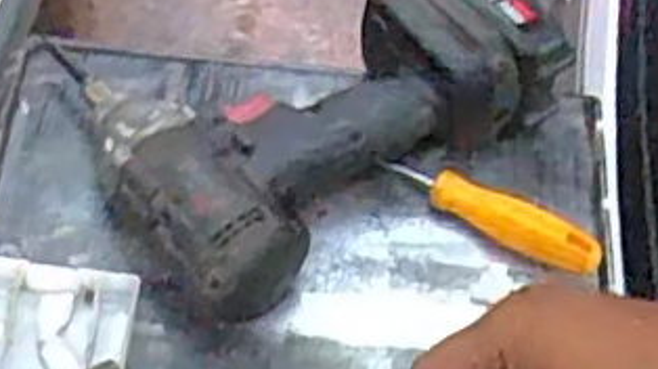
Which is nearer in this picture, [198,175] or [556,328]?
[556,328]

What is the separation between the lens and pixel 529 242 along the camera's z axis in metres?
0.587

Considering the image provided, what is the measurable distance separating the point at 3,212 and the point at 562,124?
29.9 centimetres

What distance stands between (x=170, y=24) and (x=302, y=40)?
0.195 m

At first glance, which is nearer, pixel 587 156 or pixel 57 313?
pixel 57 313

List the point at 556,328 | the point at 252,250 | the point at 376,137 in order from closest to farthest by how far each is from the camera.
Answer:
the point at 556,328, the point at 252,250, the point at 376,137

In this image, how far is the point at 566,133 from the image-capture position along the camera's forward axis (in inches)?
25.15

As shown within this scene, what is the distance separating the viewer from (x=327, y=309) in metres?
0.576

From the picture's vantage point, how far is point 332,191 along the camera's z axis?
1.993 feet

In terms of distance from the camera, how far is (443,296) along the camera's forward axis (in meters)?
0.585

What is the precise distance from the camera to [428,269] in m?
0.594

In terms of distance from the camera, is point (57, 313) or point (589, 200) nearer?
point (57, 313)

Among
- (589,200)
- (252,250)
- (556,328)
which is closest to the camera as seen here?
(556,328)

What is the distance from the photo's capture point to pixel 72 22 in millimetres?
1653

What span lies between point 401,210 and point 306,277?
6.3 centimetres

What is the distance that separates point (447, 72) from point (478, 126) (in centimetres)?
4.8

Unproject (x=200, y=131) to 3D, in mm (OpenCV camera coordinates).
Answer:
(-63, -26, 564)

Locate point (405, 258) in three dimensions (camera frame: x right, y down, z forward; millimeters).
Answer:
(39, 38, 595)

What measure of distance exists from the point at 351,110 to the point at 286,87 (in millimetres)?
70

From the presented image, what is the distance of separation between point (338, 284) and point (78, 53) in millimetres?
196

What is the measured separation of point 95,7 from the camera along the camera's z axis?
167.5 centimetres

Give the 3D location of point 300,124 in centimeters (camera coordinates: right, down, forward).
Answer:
(-1.4, -3.0, 58.1)

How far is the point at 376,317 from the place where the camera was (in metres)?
0.578
